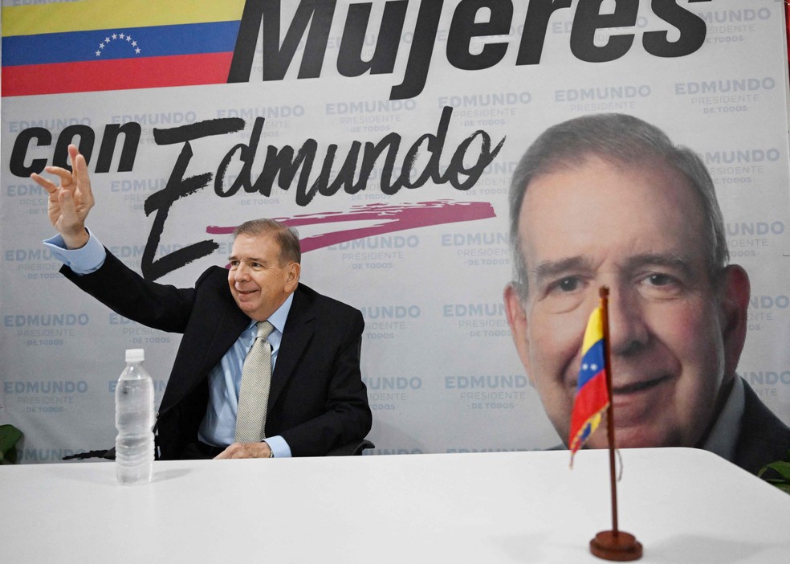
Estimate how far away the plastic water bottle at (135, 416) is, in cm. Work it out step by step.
Edges: (136, 348), (134, 483)
Real span ≈ 27.7 cm
Span in the image = √((136 - 134)² + (483 - 348)²) = 135 px
Focal length ≈ 630 px
Depth = focal length · real span / span in the image = 630 · 27.7 / 135 = 129.3 cm
